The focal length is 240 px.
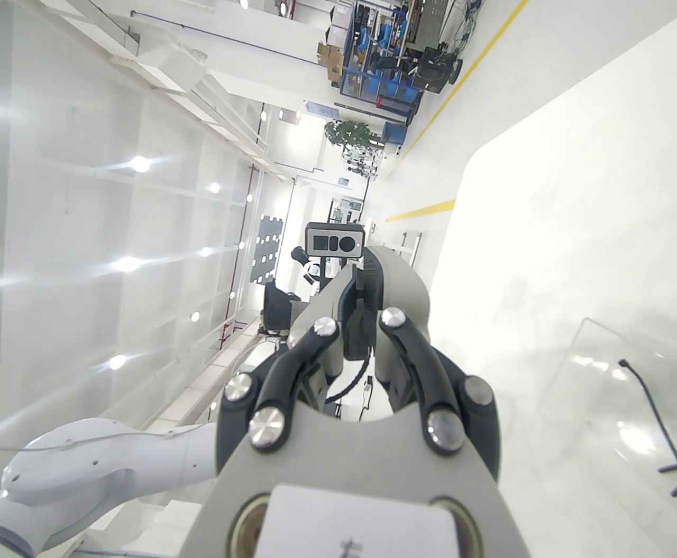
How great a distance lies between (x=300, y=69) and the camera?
13.587 ft

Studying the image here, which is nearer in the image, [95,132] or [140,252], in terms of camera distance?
[95,132]

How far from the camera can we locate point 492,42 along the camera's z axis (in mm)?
2104

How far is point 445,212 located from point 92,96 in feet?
16.97

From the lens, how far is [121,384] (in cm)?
443.3

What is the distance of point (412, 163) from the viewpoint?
12.887 feet

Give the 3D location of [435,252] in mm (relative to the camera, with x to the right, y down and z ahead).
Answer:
(740, -82, 2292)

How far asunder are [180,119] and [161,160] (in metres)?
0.96

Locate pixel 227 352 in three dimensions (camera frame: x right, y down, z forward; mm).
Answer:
(-3657, 2551, 6543)

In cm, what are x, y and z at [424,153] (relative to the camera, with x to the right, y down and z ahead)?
(95.3, -156.9, 341.3)

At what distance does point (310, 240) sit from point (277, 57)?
5.36 m

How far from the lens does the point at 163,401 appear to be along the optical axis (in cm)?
535.6

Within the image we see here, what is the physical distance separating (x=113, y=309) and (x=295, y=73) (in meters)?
5.23

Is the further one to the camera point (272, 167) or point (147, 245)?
point (272, 167)

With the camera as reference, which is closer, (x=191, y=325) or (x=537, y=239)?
(x=537, y=239)

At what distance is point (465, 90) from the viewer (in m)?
2.48

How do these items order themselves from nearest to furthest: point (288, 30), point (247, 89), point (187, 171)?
1. point (288, 30)
2. point (247, 89)
3. point (187, 171)

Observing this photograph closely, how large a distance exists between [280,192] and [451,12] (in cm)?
528.7

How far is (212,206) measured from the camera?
19.040ft

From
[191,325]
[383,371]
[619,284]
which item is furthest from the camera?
[191,325]

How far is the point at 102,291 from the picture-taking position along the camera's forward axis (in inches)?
153.59

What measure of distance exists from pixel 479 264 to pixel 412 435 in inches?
15.44

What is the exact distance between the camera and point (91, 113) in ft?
11.17
